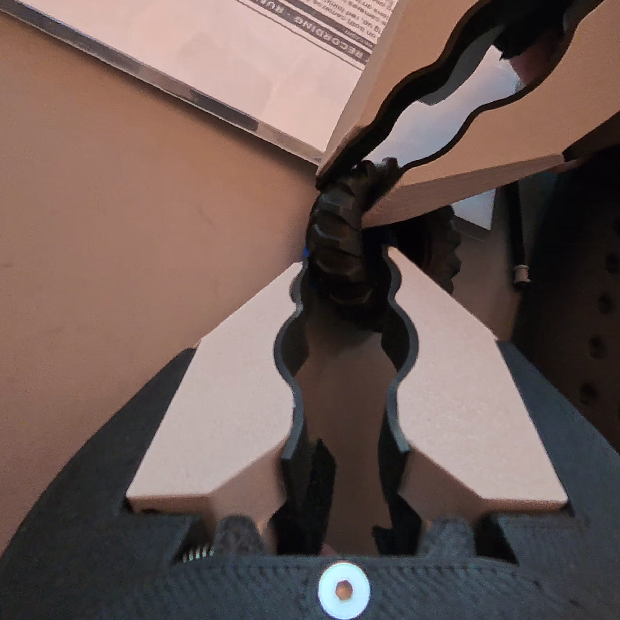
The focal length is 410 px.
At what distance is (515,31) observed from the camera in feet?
0.411

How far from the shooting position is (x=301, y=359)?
0.368ft

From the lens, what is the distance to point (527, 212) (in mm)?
197

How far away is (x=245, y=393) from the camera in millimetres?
83

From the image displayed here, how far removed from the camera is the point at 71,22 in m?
0.156

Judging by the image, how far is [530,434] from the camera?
0.228 ft

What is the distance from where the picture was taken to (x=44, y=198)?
0.468 feet

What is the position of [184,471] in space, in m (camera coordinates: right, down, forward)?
(-0.020, 0.026, 0.069)

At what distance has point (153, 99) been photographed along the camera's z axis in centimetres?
15.9

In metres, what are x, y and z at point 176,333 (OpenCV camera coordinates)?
(-0.044, 0.008, 0.145)

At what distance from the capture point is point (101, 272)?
0.143 meters

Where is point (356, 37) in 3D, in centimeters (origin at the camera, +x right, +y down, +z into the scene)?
(2.3, -12.6, 18.8)
